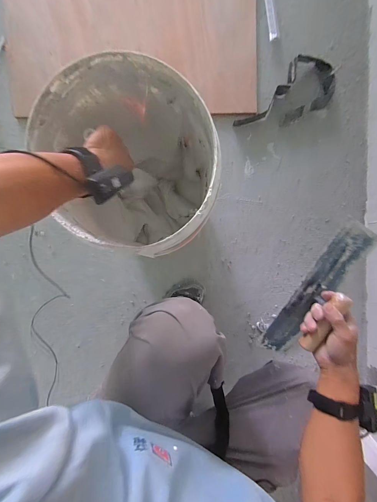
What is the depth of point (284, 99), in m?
0.68
